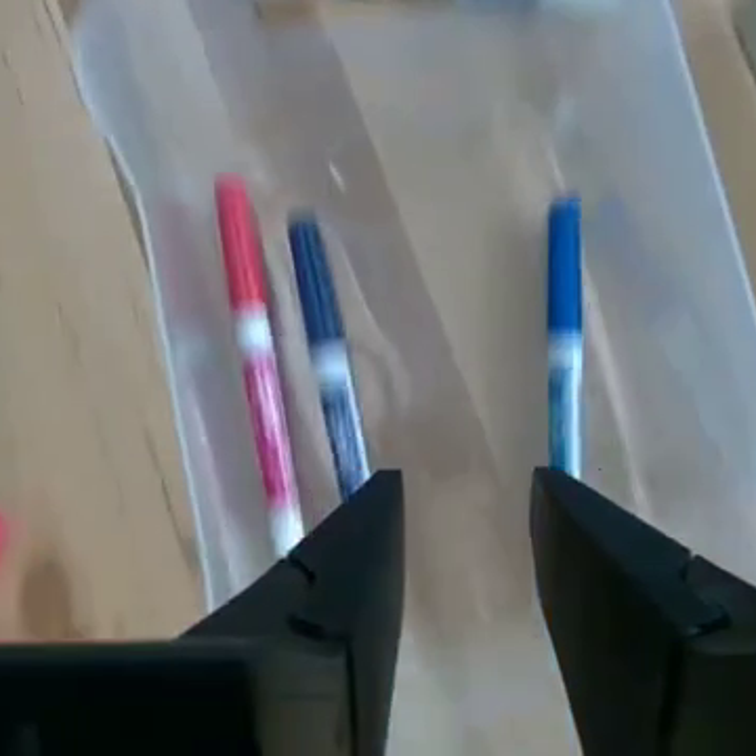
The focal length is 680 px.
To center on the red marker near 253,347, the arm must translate left.
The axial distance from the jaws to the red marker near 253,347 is 0.11 m.
